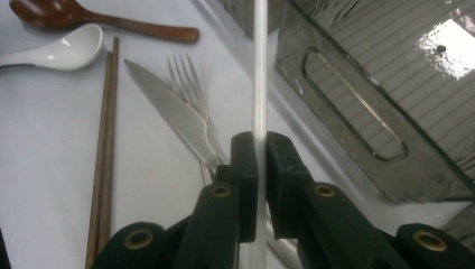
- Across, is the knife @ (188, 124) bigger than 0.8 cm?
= yes
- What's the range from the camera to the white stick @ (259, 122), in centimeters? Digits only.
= 8.6
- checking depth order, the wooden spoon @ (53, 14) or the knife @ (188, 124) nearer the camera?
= knife
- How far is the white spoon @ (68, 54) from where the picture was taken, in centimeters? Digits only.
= 22.6
